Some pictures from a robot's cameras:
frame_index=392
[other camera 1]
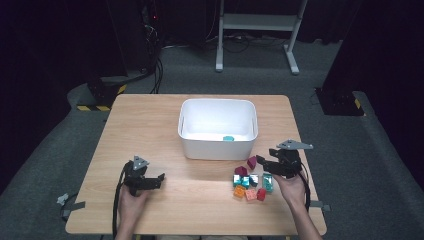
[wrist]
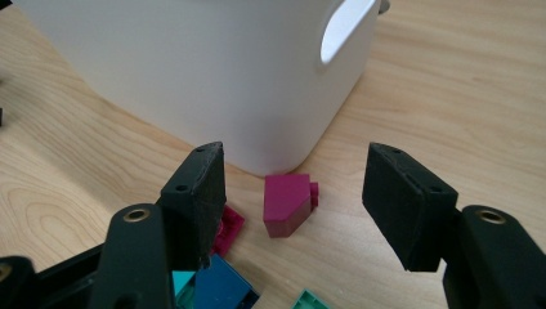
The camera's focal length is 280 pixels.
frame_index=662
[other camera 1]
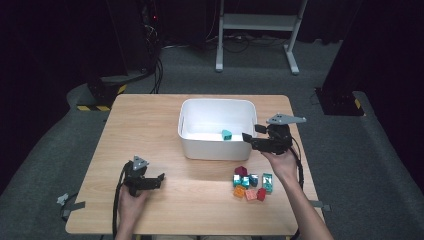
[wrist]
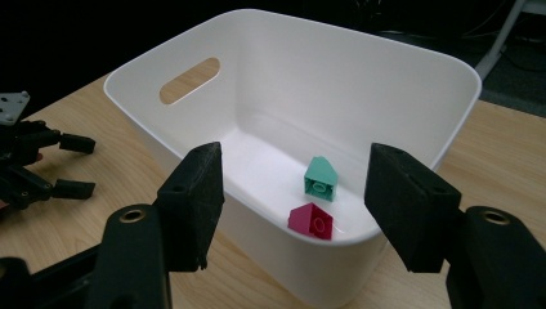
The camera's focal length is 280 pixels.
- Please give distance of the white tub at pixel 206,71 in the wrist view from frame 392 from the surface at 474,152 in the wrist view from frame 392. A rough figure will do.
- 20 centimeters or so.
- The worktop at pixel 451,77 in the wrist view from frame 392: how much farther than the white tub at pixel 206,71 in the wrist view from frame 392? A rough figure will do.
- Around 12 centimeters deeper.
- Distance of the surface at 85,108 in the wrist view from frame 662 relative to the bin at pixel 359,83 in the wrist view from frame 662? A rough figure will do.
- It comes to 46 centimeters.
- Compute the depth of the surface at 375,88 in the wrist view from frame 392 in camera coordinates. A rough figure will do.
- 26 centimeters, roughly.
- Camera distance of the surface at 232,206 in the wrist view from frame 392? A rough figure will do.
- Looks like 21 centimeters.
